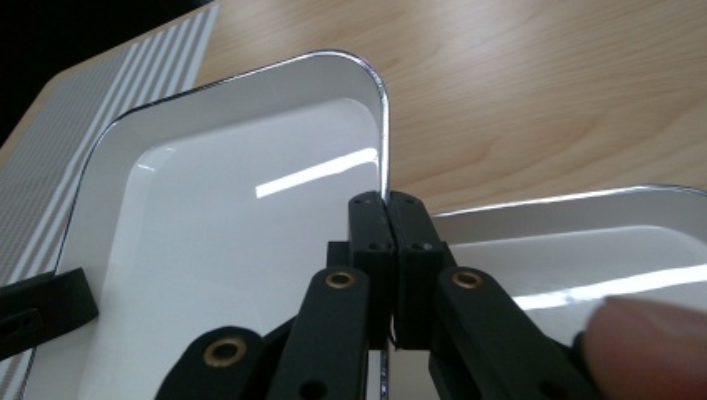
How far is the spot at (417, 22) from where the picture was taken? About 284 mm
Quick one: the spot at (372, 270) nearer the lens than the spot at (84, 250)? Yes
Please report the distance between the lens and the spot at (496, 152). About 198 mm
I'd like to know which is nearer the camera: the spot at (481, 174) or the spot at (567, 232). The spot at (567, 232)
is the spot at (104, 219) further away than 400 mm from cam No
